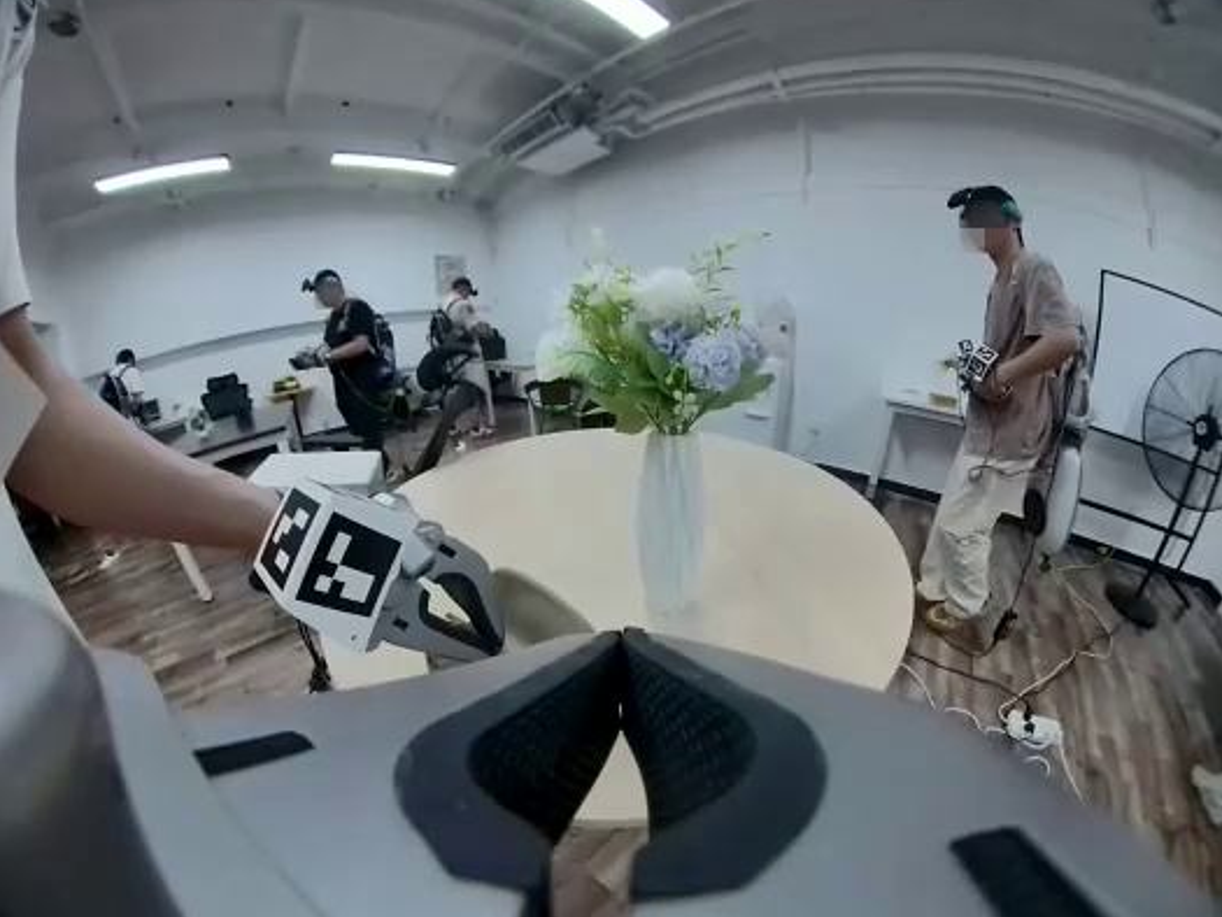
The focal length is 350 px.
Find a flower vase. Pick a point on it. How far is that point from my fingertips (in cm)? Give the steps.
Where the fingertips would meet: pixel (607, 622), depth ≈ 10.7 cm
Flower vase: pixel (671, 503), depth ≈ 32.8 cm
Forward = object depth − fingertip depth = 32.8 − 10.7 = 22.1 cm
Right of the fingertips ≈ 4.7 cm
Down from the fingertips ≈ -0.9 cm
Distance = √(forward² + right² + down²) = √(22.1² + 4.7² + (-0.9)²) = 22.6 cm
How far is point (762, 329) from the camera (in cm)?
239.7
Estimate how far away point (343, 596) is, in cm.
16.3
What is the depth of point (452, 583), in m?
0.26
